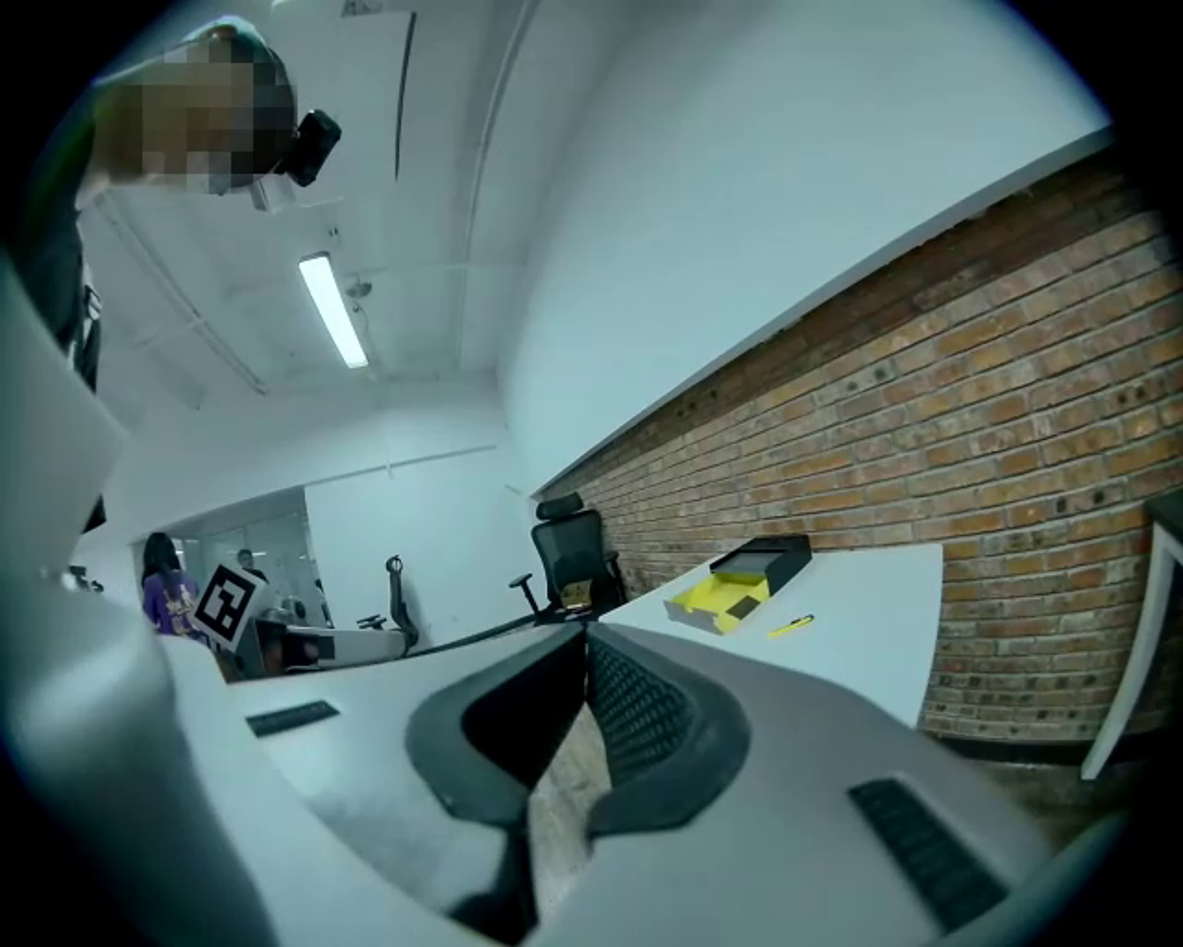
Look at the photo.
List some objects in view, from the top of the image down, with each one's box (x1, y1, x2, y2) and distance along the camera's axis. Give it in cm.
black office chair: [510, 492, 627, 623], 192.0 cm
black and yellow box: [664, 535, 811, 634], 69.4 cm

